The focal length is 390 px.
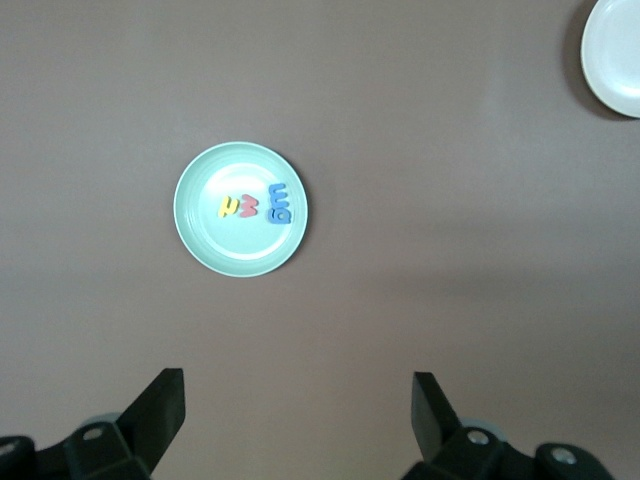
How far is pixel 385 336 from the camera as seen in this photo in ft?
2.039

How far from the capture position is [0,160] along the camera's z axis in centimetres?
59.9

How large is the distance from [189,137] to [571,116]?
0.567m

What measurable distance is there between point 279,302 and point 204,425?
256 millimetres

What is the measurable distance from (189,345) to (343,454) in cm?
31.9

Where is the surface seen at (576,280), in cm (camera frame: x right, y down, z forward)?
(39.4, 5.6, 59.8)

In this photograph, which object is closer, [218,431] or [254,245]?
[254,245]

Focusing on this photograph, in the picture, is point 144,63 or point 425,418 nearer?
point 425,418

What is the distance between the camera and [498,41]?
55.0 cm

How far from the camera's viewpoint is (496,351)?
620mm

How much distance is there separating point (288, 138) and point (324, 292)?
0.243 m

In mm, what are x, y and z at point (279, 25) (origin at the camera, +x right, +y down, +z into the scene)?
(-63, -316, 556)

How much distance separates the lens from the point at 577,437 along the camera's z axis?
638mm

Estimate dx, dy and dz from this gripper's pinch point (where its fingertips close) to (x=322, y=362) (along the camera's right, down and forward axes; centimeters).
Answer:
(0.9, 13.1, 46.7)

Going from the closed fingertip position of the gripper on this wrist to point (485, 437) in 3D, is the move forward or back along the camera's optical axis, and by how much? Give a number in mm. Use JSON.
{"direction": "back", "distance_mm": 59}

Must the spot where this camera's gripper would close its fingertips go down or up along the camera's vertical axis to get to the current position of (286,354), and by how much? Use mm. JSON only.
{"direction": "down", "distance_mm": 117}

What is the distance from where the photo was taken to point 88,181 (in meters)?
0.599

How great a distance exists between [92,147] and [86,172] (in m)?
0.040

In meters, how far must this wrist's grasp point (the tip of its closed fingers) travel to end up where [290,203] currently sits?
0.442

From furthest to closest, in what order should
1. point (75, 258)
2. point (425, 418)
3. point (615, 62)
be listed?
point (75, 258), point (615, 62), point (425, 418)

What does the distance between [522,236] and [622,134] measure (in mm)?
202

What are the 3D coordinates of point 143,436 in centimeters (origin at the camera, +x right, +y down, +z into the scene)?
(-5.5, 5.9, 11.8)

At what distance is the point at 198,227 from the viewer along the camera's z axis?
0.594m

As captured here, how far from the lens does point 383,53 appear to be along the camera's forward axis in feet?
1.828

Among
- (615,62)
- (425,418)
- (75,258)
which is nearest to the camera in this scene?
(425,418)

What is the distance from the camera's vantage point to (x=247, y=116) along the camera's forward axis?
577 millimetres
